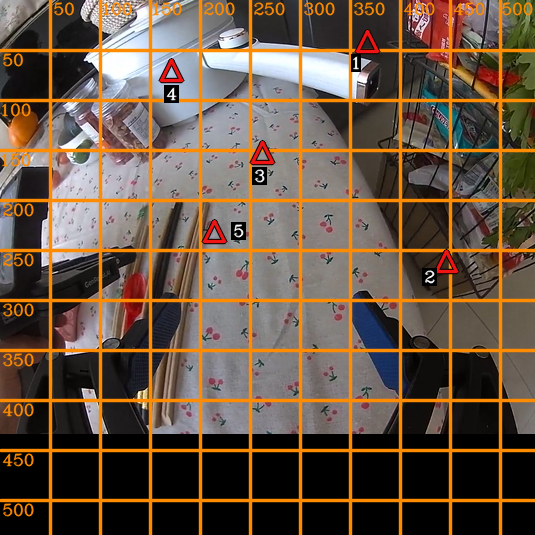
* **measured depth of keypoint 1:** 0.435m
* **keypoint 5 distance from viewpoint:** 0.232m
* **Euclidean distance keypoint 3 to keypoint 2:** 0.317m
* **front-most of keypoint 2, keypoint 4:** keypoint 4
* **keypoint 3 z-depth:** 0.268m
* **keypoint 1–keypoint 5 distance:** 0.583m
